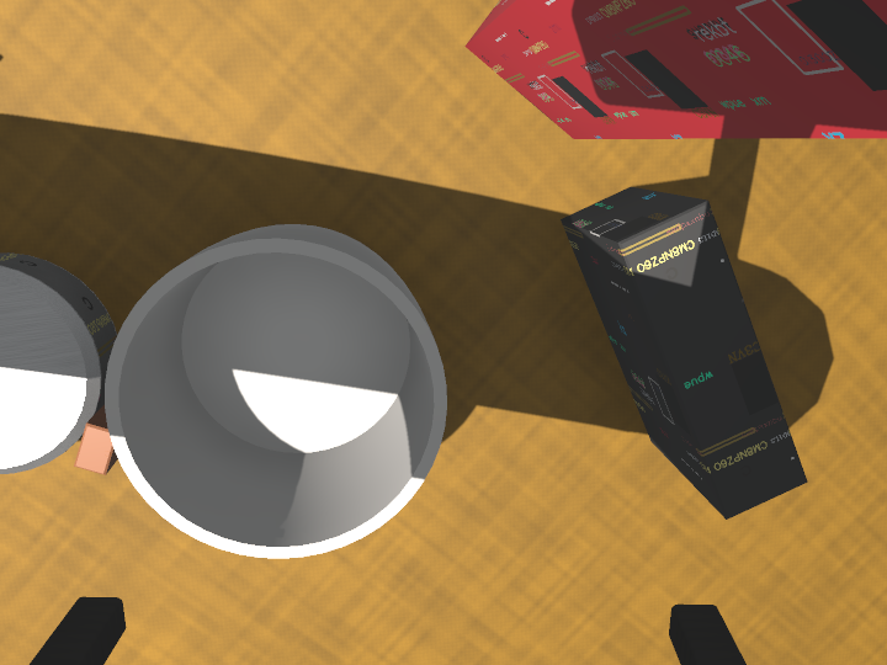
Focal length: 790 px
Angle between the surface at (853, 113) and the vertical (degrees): 0°
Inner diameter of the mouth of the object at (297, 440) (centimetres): 10.5 cm
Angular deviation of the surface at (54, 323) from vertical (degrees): 89°
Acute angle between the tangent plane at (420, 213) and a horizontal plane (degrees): 0°
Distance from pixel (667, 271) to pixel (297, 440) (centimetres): 17.8 cm
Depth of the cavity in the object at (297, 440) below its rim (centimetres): 7.8 cm
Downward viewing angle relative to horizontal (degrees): 75°
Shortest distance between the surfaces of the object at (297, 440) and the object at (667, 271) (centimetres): 7.0 cm
